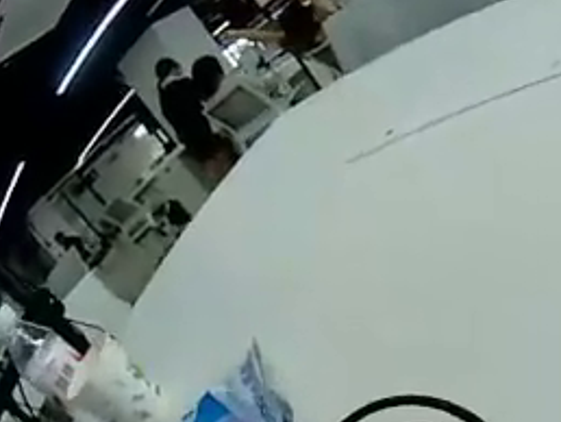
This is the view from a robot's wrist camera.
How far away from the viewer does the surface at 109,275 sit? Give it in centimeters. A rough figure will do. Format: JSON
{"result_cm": 465}
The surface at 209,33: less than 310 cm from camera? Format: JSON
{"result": false}
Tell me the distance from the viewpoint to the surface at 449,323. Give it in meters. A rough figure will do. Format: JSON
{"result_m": 0.21}
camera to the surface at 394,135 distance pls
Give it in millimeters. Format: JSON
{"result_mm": 491}
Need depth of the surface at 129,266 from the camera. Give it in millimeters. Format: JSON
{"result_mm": 4618}
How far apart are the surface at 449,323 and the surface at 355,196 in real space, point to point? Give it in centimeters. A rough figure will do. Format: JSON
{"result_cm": 22}
